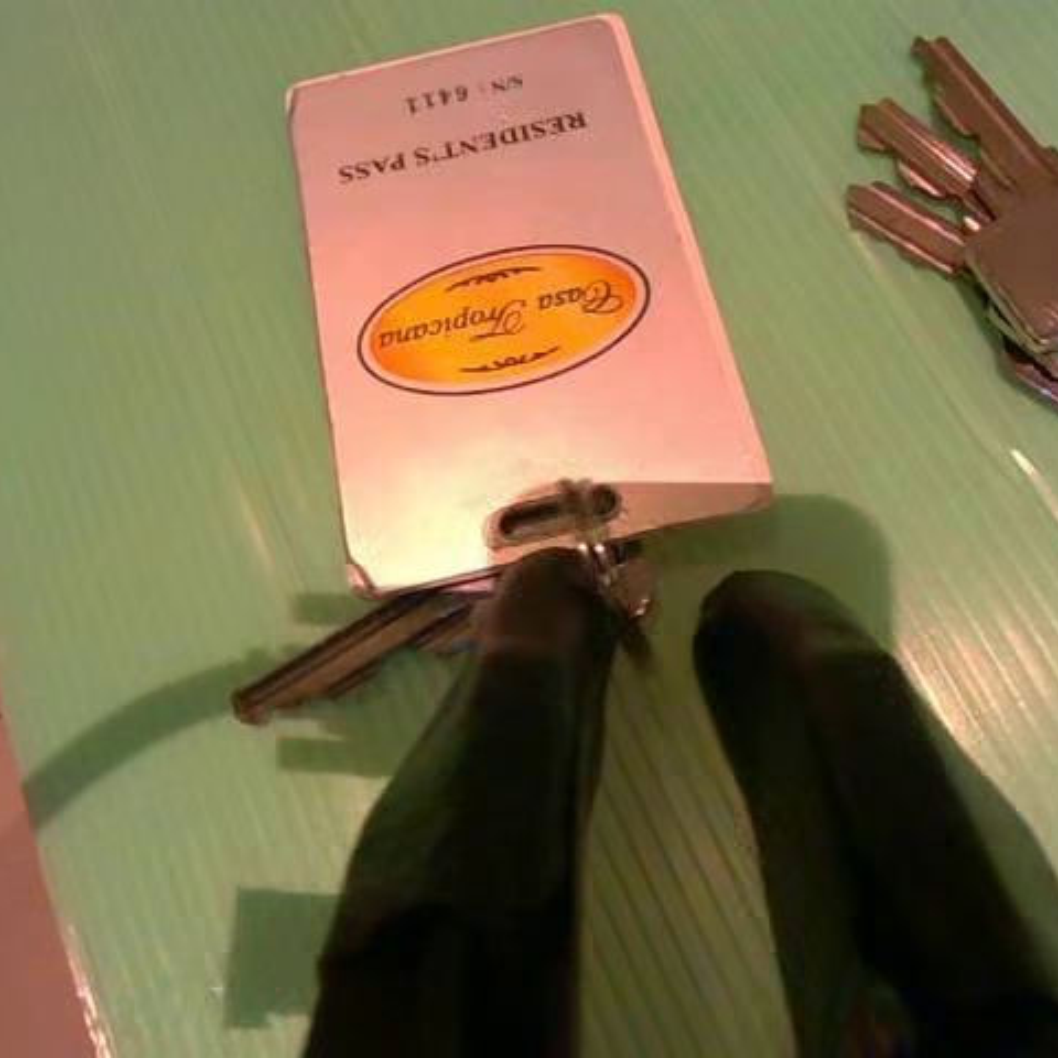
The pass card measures 0.053 metres across.
